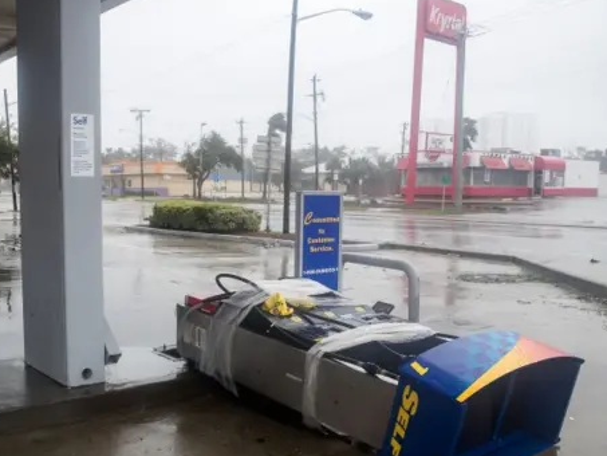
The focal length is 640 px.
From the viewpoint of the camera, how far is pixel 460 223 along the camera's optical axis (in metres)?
29.5

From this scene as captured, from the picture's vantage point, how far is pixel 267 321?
430 centimetres

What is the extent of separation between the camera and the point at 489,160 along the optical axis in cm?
5016

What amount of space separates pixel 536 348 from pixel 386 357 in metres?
0.90

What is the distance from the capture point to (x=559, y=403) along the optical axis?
12.4 feet

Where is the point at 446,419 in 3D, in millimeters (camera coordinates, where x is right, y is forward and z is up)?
(686, 3111, -918)

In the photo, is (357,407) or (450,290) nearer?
(357,407)

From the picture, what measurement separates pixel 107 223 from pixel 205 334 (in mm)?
24137

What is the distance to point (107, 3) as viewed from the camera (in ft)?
26.2

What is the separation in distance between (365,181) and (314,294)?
68.5m

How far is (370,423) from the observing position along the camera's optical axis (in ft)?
11.7

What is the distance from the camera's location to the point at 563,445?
418 centimetres

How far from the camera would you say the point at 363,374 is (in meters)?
3.57

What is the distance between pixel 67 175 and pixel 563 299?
7.89 metres

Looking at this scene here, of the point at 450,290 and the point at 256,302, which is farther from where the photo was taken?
the point at 450,290

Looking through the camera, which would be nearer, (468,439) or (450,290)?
(468,439)

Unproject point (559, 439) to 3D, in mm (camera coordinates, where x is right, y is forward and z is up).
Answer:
(1524, 3917, -1262)

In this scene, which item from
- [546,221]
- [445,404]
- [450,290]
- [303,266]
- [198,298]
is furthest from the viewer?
[546,221]

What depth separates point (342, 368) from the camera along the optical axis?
3.67 meters

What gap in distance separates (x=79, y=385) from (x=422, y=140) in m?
45.5

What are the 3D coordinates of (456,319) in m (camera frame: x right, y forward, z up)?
(1.90, 8.11, -1.15)

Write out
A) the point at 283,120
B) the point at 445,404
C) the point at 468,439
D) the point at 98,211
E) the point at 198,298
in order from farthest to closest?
the point at 283,120 → the point at 198,298 → the point at 98,211 → the point at 468,439 → the point at 445,404

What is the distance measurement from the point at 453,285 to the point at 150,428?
7664 mm
